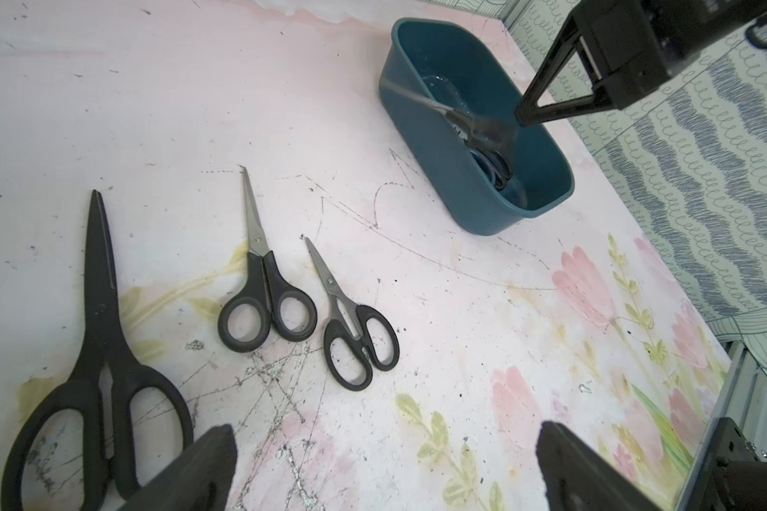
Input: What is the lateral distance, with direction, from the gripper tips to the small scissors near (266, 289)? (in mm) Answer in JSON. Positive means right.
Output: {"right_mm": -84}
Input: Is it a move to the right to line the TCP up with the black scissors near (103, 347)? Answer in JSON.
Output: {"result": false}
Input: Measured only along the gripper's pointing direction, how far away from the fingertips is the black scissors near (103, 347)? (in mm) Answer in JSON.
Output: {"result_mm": 73}
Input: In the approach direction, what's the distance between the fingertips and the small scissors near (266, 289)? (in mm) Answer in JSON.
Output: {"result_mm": 131}
